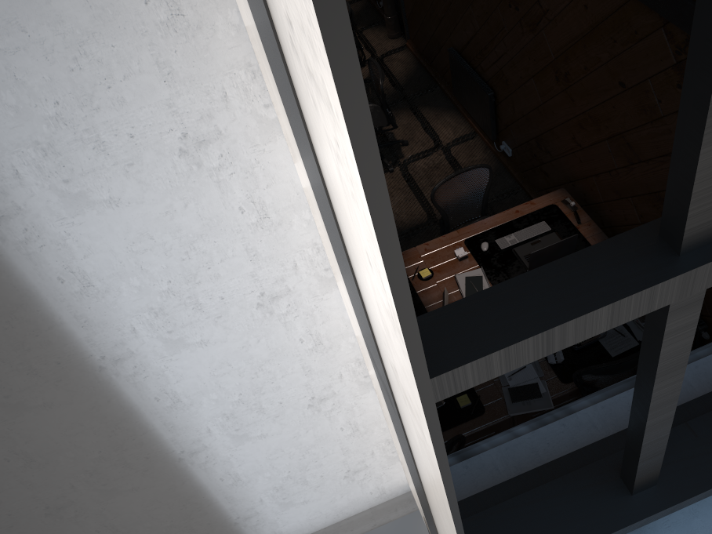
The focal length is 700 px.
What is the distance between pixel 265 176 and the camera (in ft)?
3.47

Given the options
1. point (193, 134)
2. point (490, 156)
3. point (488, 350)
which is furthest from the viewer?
point (490, 156)

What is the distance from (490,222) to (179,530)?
4503 mm

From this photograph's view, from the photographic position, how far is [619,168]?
5.06 meters

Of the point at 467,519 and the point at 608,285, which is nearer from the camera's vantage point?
the point at 608,285

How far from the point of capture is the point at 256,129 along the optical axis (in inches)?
39.3

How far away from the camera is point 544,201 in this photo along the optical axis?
19.1 ft

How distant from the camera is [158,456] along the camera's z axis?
145 centimetres

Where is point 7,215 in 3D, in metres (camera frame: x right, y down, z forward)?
(-0.48, -0.07, 0.96)

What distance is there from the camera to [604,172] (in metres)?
5.31

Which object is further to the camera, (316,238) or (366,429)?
(366,429)

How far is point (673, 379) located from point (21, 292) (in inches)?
42.4

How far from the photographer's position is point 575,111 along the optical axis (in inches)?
211

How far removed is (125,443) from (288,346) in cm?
38

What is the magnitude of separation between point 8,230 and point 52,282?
0.12 metres

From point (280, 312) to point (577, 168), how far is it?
16.3 feet

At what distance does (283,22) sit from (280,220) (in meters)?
0.72

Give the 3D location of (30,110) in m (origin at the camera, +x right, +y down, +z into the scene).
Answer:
(-0.41, -0.20, 0.88)

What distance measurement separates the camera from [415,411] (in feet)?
1.99

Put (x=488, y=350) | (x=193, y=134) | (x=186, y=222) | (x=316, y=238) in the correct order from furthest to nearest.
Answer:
(x=316, y=238), (x=186, y=222), (x=193, y=134), (x=488, y=350)

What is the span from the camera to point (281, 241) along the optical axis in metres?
1.16

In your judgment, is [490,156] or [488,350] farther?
[490,156]

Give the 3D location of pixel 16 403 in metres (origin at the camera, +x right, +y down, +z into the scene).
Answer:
(-0.59, 0.24, 1.22)
